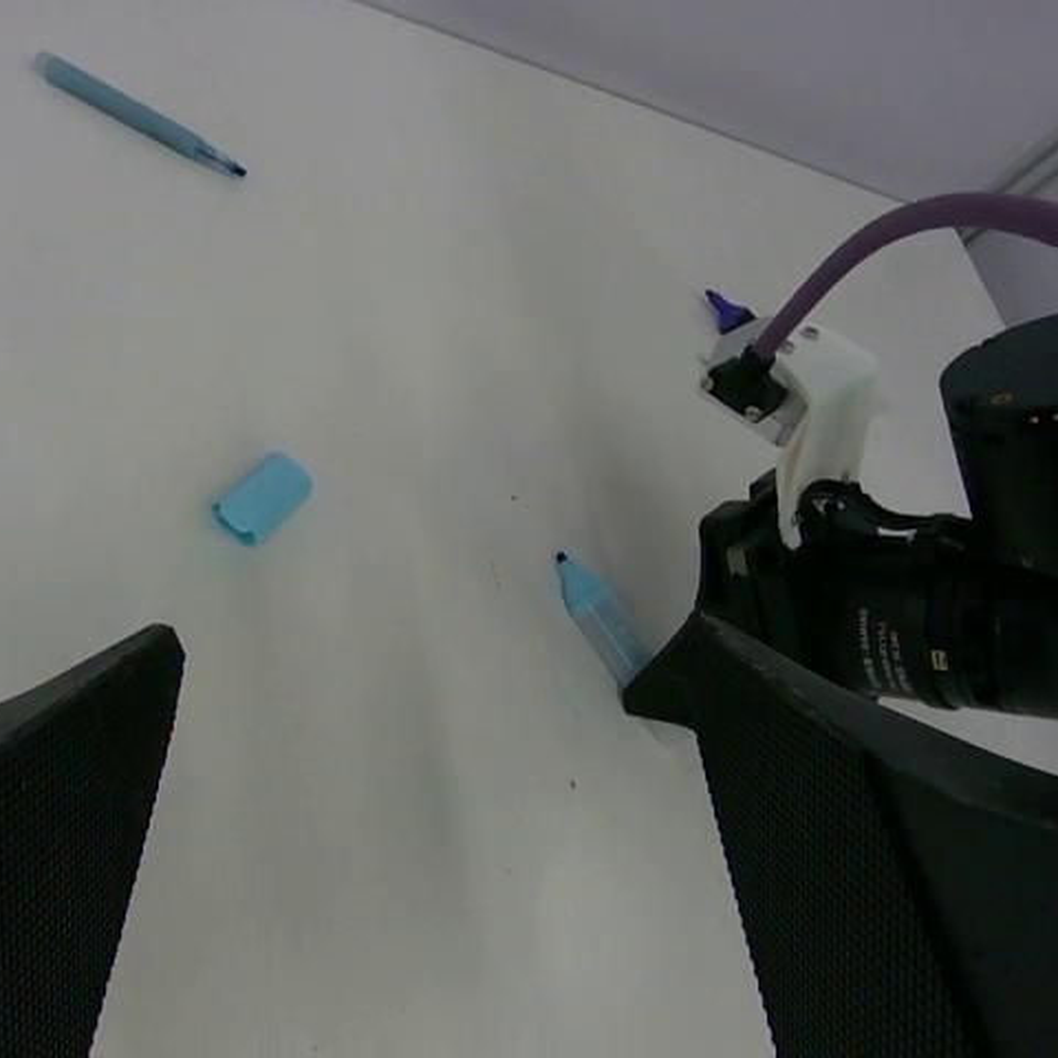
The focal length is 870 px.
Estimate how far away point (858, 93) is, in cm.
70.4
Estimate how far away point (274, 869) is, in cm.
30.0
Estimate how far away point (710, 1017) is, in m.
0.347
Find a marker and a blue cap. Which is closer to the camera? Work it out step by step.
Marker: pixel (58, 71), depth ≈ 40.6 cm
Blue cap: pixel (274, 490), depth ≈ 34.9 cm
Depths: 34.9 < 40.6
Answer: blue cap
